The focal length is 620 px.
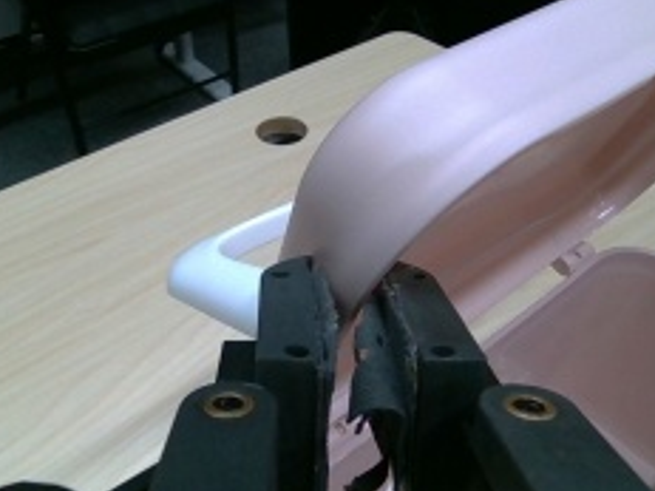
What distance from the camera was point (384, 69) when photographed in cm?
68.9

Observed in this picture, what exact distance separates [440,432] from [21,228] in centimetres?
48.7

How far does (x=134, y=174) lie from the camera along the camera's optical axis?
1.777 ft

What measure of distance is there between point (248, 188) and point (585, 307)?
0.999 ft

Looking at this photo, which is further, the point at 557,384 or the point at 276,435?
the point at 557,384

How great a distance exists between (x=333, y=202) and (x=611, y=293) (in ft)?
0.834

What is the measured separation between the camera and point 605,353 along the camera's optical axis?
33.5 cm

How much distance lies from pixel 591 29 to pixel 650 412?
0.299 m

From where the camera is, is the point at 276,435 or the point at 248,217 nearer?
the point at 276,435

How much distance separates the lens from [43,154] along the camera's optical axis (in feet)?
5.295

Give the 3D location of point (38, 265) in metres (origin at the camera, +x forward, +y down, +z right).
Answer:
(0.455, 0.015, -0.221)

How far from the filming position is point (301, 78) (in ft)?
2.211

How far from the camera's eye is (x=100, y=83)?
1.889 metres

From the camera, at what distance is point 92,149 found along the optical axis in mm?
1642

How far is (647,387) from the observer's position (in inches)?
13.00

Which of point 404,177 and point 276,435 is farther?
point 404,177

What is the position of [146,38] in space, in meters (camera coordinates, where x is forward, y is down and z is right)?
(1.308, -0.438, -0.387)

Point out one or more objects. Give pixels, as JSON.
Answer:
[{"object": "white handle", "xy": [216, 273]}]
